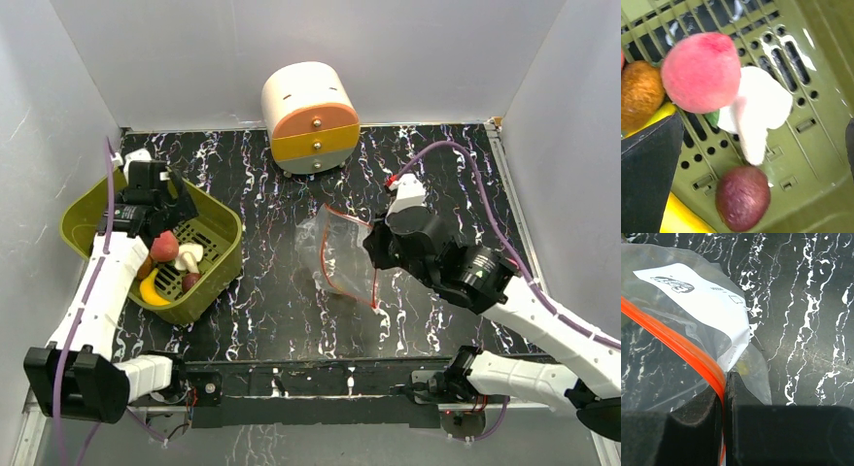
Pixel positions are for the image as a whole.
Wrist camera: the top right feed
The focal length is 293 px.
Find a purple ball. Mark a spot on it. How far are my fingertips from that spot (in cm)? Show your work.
Where the fingertips would meet: pixel (762, 124), depth ≈ 14.9 cm
Purple ball: pixel (743, 196), depth ≈ 26.3 cm
Forward = object depth − fingertip depth = 26.3 − 14.9 = 11.4 cm
Right of the fingertips ≈ -1.9 cm
Down from the fingertips ≈ 8.0 cm
Straight-line distance = √(forward² + right² + down²) = √(11.4² + (-1.9)² + 8.0²) = 14.1 cm
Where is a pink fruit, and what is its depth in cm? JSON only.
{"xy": [701, 71], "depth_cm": 23.4}
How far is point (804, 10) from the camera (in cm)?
29.9
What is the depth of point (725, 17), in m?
0.303
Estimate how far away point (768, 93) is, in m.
0.286
